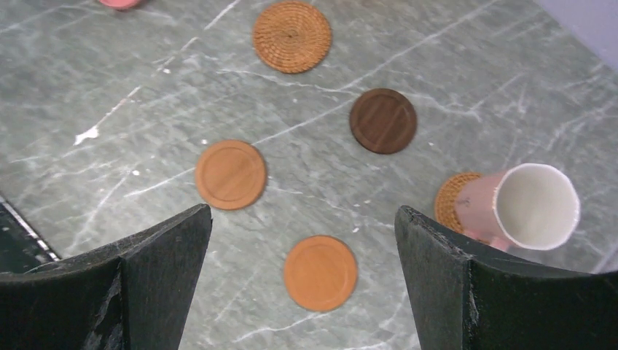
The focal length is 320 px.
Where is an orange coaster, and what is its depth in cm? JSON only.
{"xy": [321, 270], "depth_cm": 39.1}
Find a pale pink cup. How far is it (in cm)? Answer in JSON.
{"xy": [518, 204], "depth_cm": 36.5}
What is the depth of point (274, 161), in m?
0.412
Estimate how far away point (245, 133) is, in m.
0.416
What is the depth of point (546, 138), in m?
0.430
